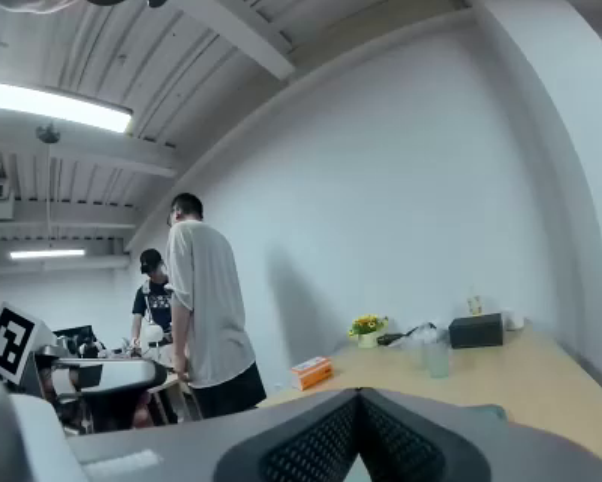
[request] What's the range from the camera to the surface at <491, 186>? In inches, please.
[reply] 34.5
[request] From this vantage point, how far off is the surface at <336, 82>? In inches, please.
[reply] 59.6
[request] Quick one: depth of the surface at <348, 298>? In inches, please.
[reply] 52.3
